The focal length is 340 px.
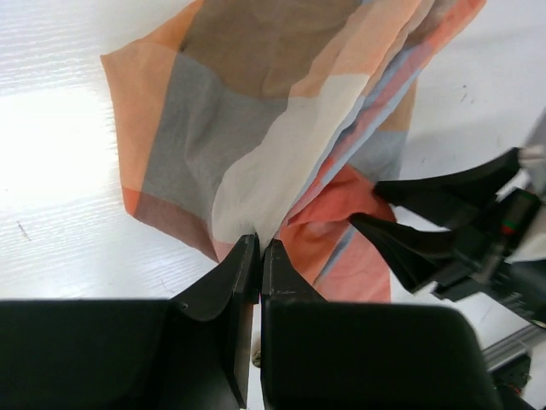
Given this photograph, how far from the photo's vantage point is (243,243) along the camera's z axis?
132mm

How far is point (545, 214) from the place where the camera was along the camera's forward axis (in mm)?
185

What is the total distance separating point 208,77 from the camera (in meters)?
0.247

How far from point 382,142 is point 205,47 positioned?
0.184 m

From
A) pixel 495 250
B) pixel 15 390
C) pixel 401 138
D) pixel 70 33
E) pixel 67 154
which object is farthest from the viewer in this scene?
pixel 401 138

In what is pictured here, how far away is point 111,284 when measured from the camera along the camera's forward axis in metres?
0.277

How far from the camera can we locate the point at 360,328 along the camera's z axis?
0.032 meters

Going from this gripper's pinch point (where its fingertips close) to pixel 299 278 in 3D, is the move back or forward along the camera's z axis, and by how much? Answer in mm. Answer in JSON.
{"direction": "back", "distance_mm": 53}

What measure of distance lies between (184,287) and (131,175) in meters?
0.112

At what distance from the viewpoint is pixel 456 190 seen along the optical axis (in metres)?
0.241

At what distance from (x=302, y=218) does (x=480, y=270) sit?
0.143 m

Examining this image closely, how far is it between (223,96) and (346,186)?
0.129m

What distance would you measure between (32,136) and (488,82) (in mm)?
435

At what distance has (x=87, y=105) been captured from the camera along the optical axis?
231 millimetres

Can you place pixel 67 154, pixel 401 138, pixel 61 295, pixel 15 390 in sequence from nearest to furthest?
pixel 15 390
pixel 67 154
pixel 61 295
pixel 401 138

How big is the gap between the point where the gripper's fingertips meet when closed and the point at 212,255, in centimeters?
15.5

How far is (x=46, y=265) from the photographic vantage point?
25.4 cm

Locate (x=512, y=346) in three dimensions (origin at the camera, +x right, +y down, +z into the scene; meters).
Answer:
(0.402, 0.232, 0.557)

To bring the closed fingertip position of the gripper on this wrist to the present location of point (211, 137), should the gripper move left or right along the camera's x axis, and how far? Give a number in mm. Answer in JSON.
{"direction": "left", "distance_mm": 42}

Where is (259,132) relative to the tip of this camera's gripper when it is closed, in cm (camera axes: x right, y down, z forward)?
(-0.5, -7.7, 11.9)

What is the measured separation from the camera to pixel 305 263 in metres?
0.300

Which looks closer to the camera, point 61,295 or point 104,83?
point 104,83

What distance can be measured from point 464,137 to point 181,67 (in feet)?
1.038

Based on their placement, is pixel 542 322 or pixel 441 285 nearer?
pixel 542 322

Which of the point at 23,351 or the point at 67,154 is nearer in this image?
the point at 23,351

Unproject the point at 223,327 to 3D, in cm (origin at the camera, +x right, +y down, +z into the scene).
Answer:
(-0.9, 2.2, 6.1)

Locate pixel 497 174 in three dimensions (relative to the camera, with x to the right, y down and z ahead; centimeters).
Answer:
(14.4, -2.1, 21.2)
